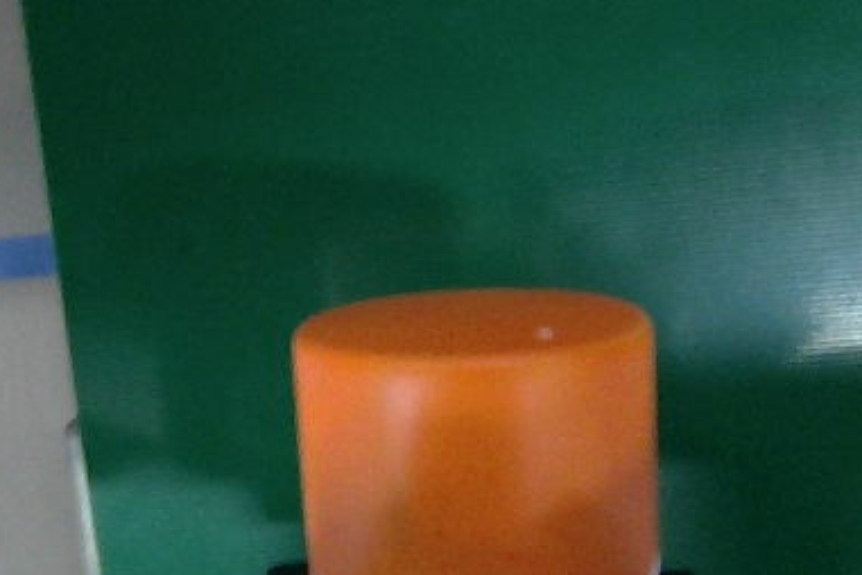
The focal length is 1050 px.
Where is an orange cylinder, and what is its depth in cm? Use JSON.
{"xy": [478, 424], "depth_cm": 12.6}
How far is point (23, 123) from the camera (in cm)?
24.6
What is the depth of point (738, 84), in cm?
17.2
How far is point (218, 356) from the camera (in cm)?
17.8
